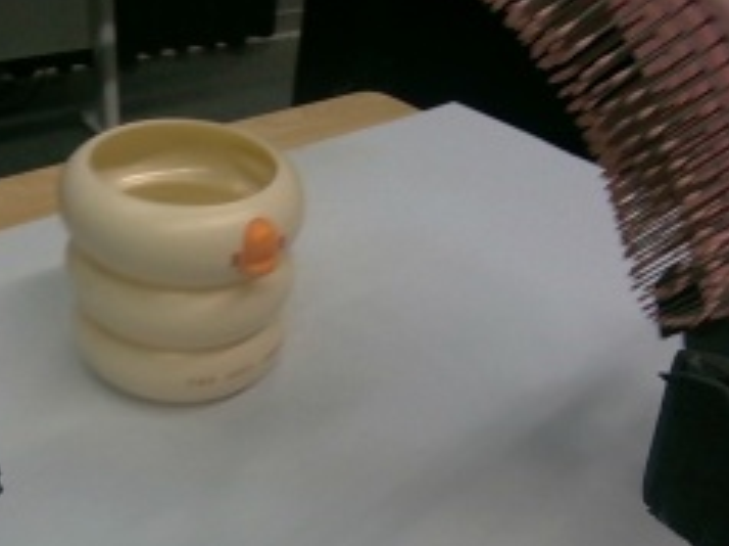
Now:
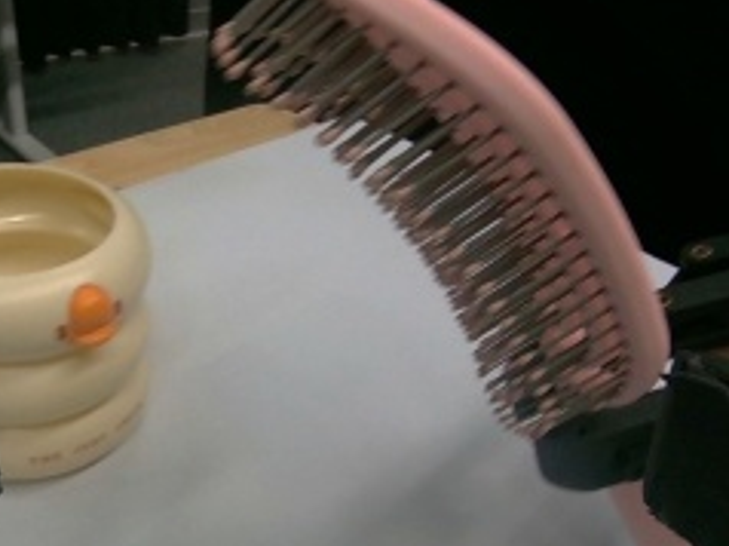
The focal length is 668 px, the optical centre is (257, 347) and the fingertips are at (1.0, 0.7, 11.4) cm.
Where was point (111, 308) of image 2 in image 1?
[276, 242]
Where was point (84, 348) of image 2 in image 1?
[249, 278]
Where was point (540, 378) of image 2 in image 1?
[695, 276]
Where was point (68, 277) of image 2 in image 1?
[242, 211]
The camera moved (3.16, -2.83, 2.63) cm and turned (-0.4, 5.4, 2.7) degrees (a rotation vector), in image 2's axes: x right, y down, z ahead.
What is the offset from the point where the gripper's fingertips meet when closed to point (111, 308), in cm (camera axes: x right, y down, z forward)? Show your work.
In image 1: (276, 242)
Lens distortion: small
Without the rotation = (276, 242) rotated by (0.4, -5.4, -2.7) degrees = (208, 238)
Disparity in x = 208 - 111 = 97 px
Pixels from centre = 208 - 257 = -49 px
Depth = (focal length * move right - pixels from centre * move ahead) / disparity = (668 * 3.16 - (-49) * 2.63) / 97 = (2110.88 - (-128.87)) / 97 = 2239.75 / 97 = 23.1 cm
Right of the camera = (x - centre x) * depth / focal length = (111 - 257) * 23.1 / 668 = -5.0 cm
Down from the camera = (y - centre y) * depth / focal length = (308 - 347) * 23.1 / 668 = -1.3 cm
Offset = (right, down, depth) - fingertips = (-5.0, -1.3, 23.1) - (1.0, 0.7, 11.4) = (-6.0, -2.0, 11.7) cm
Is that point where the fingertips would close? no
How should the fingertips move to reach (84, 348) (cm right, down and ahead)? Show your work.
In image 1: (249, 278)
Lens distortion: small
Without the rotation = (249, 278) rotated by (0.4, -5.4, -2.7) degrees = (182, 275)
Disparity in x = 182 - 84 = 98 px
Pixels from centre = 182 - 257 = -75 px
Depth = (focal length * move right - pixels from centre * move ahead) / disparity = (668 * 3.16 - (-75) * 2.63) / 98 = (2110.88 - (-197.25)) / 98 = 2308.13 / 98 = 23.6 cm
Right of the camera = (x - centre x) * depth / focal length = (84 - 257) * 23.6 / 668 = -6.1 cm
Down from the camera = (y - centre y) * depth / focal length = (348 - 347) * 23.6 / 668 = 0.0 cm
Offset = (right, down, depth) - fingertips = (-6.1, 0.0, 23.6) - (1.0, 0.7, 11.4) = (-7.1, -0.7, 12.2) cm
Is that point where the fingertips would close? no
